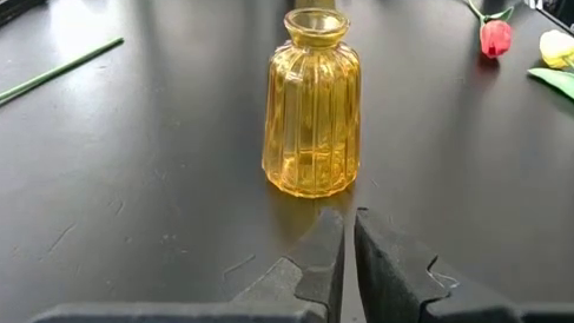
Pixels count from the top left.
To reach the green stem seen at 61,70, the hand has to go left.
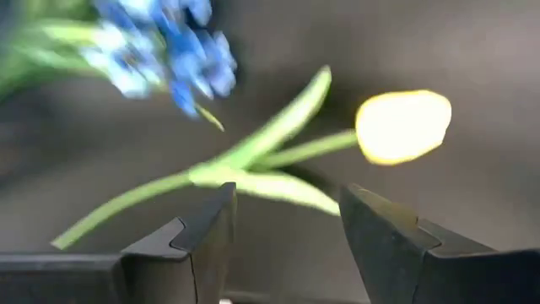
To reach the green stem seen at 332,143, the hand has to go right.
